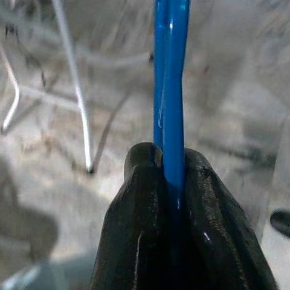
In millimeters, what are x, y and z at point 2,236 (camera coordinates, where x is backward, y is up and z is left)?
(-905, -332, 516)

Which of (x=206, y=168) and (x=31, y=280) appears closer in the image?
(x=206, y=168)

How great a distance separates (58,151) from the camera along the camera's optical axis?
1.00 meters

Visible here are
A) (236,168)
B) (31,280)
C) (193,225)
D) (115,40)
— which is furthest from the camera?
(115,40)

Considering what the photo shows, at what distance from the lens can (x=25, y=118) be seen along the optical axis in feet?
3.71

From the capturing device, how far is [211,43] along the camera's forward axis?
3.369 ft

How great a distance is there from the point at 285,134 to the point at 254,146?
0.358ft

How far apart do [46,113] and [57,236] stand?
54.2 centimetres

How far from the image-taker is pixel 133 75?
3.481 feet

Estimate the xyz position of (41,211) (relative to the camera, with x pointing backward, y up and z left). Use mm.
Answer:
(-905, -243, 376)

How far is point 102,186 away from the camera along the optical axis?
2.888 ft

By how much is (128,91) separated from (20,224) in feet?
2.14

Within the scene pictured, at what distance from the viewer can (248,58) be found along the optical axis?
952 mm

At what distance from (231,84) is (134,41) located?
20.14 inches

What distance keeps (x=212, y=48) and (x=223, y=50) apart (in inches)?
1.80

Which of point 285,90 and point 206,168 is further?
point 285,90

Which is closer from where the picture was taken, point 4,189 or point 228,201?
point 228,201

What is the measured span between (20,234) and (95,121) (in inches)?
19.68

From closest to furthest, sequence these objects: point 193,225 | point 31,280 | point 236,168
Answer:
1. point 193,225
2. point 31,280
3. point 236,168

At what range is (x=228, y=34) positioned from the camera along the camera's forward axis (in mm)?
1026

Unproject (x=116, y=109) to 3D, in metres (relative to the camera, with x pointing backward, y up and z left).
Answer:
(-1.007, 0.143, 0.116)

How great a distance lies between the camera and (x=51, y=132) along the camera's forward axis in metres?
1.05

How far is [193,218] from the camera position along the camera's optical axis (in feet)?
0.20
